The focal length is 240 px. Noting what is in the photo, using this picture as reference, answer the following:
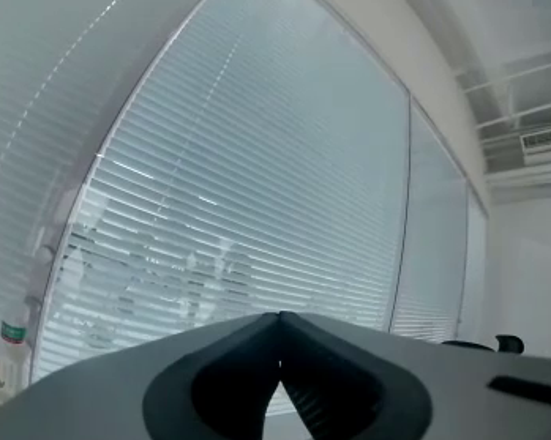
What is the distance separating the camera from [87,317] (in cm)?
38.0

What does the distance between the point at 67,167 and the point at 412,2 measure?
2.887m

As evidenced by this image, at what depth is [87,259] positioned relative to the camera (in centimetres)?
39.0

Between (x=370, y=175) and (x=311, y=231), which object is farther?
(x=370, y=175)

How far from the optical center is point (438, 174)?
1.371 m

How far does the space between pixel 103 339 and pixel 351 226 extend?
0.772 metres

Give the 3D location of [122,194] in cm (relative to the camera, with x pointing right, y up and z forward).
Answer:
(-30.9, 4.8, 43.3)

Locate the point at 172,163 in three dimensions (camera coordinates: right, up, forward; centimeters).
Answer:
(-22.7, 12.4, 49.4)

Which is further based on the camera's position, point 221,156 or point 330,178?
point 330,178

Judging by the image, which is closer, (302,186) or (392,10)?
(302,186)

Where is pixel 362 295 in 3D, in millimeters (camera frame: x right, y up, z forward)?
(319, -283, 833)

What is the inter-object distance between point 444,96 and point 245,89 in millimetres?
2095

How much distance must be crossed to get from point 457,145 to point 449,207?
0.761 m

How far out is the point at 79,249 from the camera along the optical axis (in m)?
0.382

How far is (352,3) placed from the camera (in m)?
0.991

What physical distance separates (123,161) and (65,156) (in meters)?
0.118

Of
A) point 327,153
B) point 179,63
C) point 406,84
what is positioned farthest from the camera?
point 406,84

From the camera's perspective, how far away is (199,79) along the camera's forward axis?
20.88 inches

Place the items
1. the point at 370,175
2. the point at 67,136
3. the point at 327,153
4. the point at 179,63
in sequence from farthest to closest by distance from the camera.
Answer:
the point at 370,175, the point at 327,153, the point at 179,63, the point at 67,136

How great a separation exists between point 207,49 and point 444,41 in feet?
9.083

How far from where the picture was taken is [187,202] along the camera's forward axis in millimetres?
510

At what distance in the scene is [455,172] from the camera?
5.398 ft

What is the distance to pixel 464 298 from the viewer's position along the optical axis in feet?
5.530
